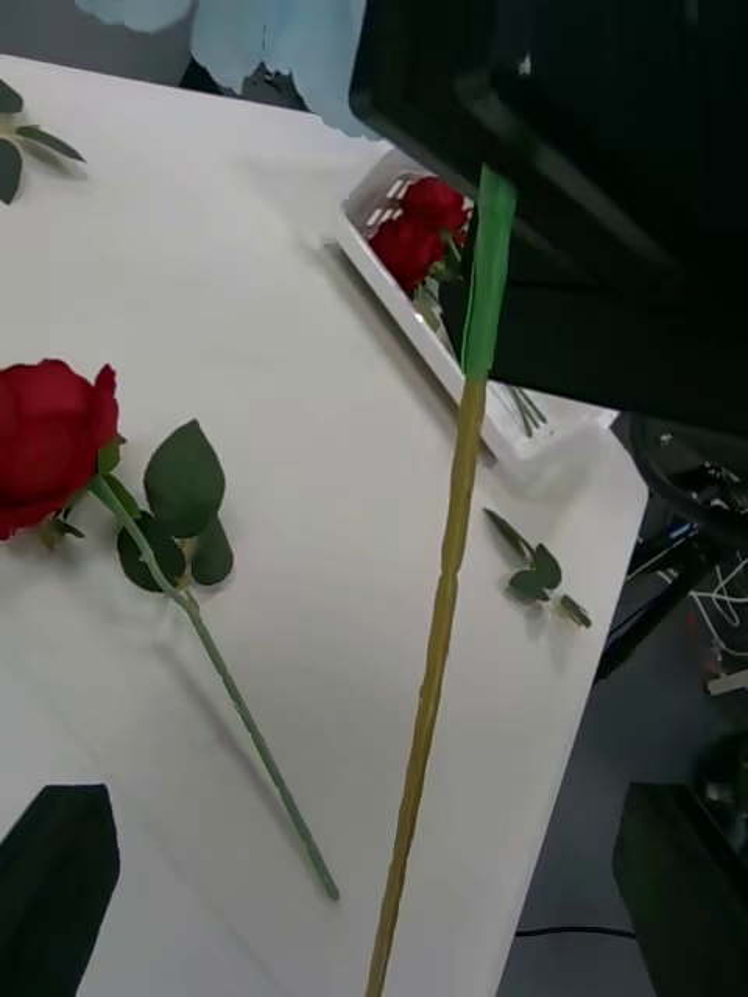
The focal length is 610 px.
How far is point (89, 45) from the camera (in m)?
1.950
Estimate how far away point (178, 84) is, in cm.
218.9
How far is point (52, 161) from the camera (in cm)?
45.3
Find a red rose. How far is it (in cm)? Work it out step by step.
Location: (55, 446)
Edge pixels: (59, 362), (59, 510)
Apparent size = 510 - 362 = 148 px
Physical size ≈ 7.1 cm
Distance = focal length · physical size / apparent size = 610 · 7.1 / 148 = 29.3 cm
